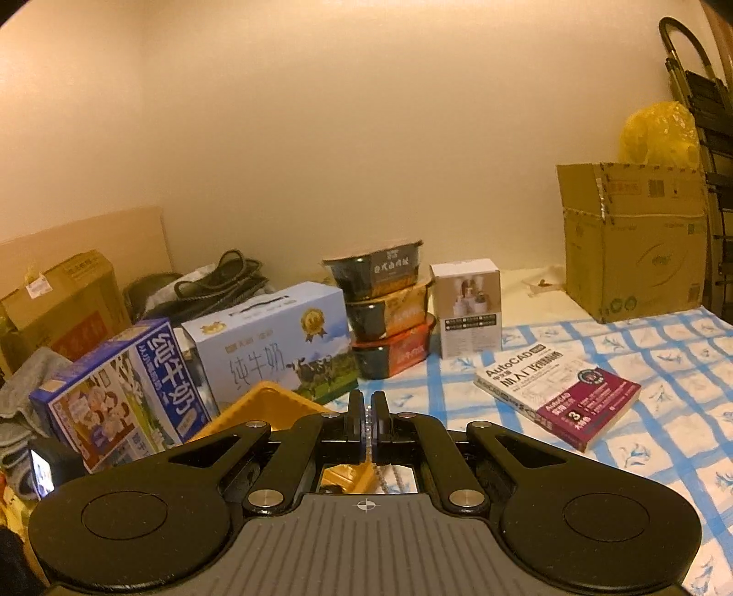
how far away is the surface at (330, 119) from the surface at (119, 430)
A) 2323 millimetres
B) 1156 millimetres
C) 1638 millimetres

B)

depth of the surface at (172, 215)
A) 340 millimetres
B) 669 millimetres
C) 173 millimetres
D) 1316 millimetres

D)

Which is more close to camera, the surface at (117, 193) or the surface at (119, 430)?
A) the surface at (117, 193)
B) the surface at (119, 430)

B)

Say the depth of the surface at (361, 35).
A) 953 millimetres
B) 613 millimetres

A)

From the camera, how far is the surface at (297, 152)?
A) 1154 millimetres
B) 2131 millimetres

A)

